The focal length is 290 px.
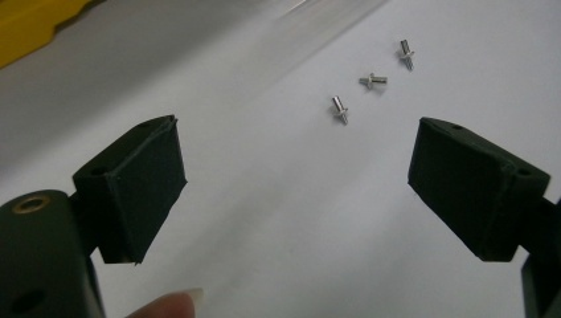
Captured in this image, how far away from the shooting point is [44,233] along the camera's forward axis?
56 mm

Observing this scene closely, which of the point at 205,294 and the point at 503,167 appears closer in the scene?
the point at 503,167

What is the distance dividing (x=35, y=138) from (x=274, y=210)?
0.14 m

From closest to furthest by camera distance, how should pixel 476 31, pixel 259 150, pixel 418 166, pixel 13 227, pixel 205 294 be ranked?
pixel 13 227 < pixel 418 166 < pixel 205 294 < pixel 259 150 < pixel 476 31

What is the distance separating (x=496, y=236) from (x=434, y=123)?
0.118ft

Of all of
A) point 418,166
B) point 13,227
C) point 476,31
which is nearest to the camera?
point 13,227

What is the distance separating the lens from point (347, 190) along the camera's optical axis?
160 mm

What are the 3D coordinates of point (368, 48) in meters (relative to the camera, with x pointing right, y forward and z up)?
(0.059, 0.191, 0.074)

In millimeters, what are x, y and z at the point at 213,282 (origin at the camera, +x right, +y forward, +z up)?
(-33, 143, -62)

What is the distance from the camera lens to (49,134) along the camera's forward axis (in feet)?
0.55

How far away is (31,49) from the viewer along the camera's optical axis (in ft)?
0.60

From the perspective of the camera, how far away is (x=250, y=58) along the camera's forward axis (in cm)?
18.7

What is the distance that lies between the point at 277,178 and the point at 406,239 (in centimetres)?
7.7

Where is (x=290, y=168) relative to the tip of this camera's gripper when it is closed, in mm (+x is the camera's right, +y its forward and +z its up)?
(1, 56, -10)

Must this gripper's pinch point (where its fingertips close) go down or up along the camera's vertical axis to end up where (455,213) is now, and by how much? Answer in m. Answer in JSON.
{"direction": "down", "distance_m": 0.020}

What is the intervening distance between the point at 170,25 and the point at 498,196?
205 millimetres

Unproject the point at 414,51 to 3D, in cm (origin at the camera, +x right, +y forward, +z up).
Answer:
(9.0, 19.2, 7.3)

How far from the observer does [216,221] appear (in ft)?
0.50

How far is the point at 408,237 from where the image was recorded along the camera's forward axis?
6.00 inches

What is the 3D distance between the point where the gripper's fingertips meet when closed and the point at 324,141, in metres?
0.07

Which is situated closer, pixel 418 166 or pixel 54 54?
pixel 418 166

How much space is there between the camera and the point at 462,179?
0.08m

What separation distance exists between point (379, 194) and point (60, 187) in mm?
176

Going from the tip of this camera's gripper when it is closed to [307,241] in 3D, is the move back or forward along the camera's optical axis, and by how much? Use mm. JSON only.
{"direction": "forward", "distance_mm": 43}

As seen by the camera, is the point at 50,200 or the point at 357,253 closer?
the point at 50,200

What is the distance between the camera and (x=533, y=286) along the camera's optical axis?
6.2 centimetres

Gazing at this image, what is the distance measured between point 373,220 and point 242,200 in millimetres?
72
